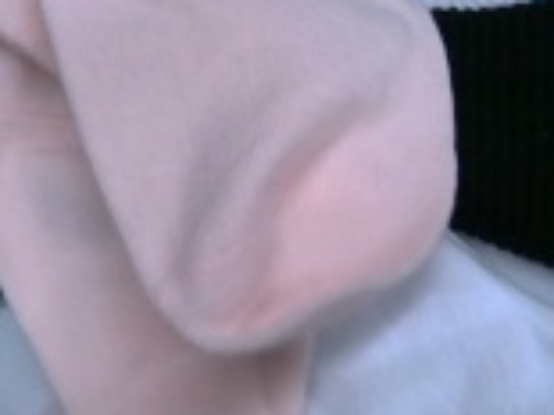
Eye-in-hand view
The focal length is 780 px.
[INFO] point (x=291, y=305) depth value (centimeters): 14.9
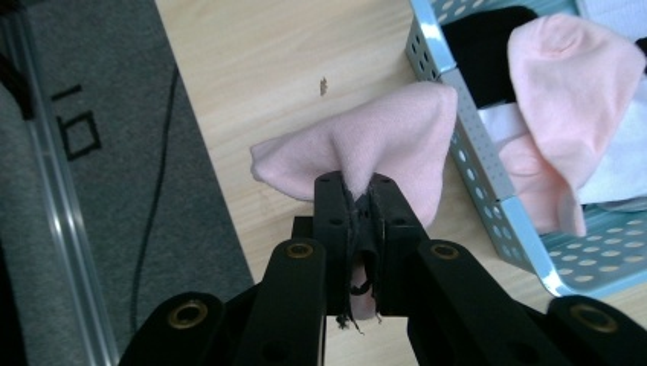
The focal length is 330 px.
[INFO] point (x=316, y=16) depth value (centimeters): 28.4
